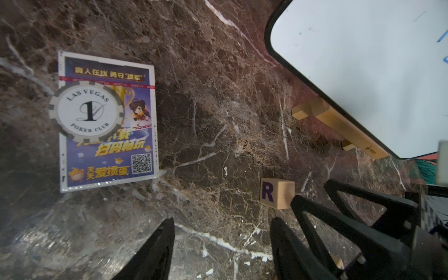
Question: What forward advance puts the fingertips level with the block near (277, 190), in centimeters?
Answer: 7.0 cm

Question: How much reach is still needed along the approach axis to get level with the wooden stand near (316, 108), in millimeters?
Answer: 133 mm

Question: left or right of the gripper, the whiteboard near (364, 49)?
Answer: right

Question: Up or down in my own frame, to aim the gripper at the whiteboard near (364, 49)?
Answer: up

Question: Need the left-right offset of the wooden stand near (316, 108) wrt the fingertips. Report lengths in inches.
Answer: right by 4.9 in

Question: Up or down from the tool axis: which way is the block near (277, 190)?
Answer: down

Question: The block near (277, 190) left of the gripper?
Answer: no

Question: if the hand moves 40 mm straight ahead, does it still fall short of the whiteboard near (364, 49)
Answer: yes

